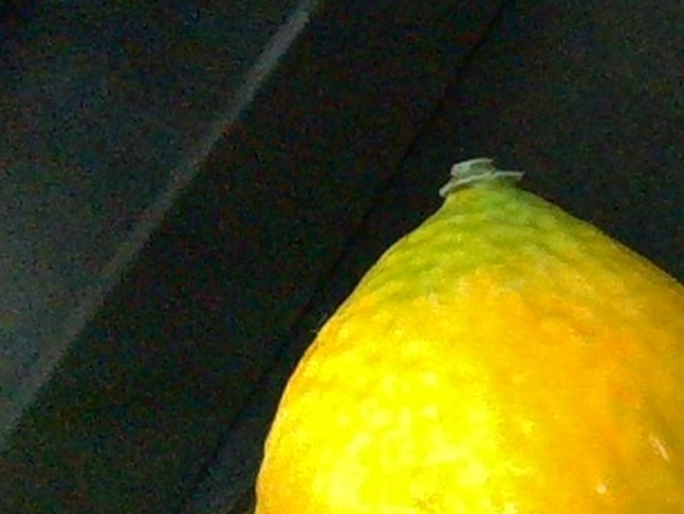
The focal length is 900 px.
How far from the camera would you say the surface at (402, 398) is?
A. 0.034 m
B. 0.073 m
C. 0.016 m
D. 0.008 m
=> B. 0.073 m
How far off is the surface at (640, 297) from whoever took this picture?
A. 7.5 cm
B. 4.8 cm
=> A. 7.5 cm
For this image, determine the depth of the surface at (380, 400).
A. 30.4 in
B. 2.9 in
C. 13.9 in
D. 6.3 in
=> B. 2.9 in
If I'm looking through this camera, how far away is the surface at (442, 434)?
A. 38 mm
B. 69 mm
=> B. 69 mm
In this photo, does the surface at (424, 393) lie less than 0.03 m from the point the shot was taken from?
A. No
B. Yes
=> A. No
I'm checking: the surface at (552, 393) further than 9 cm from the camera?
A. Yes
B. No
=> B. No
